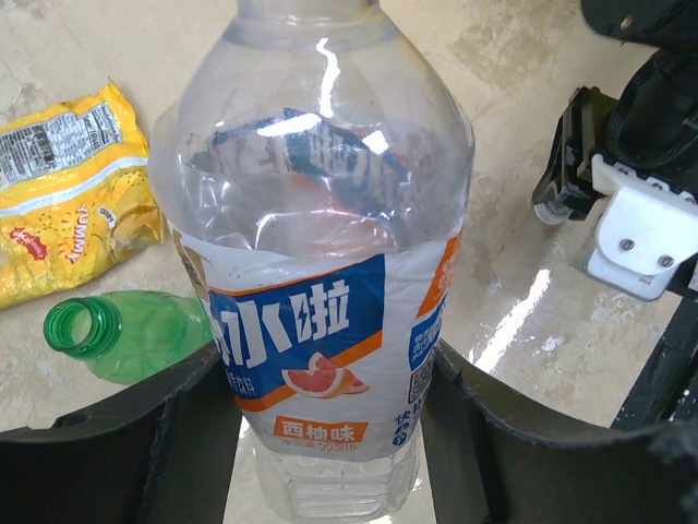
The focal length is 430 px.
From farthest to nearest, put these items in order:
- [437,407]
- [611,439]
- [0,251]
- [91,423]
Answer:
[0,251]
[437,407]
[91,423]
[611,439]

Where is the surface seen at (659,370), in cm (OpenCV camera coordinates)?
(25.3, 8.7, 35.0)

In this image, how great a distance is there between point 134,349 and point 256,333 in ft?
0.587

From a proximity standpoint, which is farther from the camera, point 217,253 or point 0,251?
point 0,251

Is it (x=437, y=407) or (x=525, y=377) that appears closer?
(x=437, y=407)

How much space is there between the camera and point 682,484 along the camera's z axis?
0.032m

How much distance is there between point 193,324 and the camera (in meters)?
0.273

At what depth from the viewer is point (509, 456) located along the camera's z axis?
0.183ft

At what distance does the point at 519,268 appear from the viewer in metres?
0.366

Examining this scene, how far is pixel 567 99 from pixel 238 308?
0.420 m

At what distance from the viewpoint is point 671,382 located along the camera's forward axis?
1.138 ft

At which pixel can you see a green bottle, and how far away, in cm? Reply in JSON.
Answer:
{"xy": [135, 333], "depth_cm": 22.8}

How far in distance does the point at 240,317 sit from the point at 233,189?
25mm

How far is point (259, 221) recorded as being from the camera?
7.9 cm

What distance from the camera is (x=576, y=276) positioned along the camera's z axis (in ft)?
1.193

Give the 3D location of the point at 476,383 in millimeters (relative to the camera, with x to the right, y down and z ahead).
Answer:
(26, 26, 93)

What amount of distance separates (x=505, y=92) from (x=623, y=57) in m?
0.124

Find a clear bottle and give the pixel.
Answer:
[322, 250]

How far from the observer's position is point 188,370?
3.97 inches
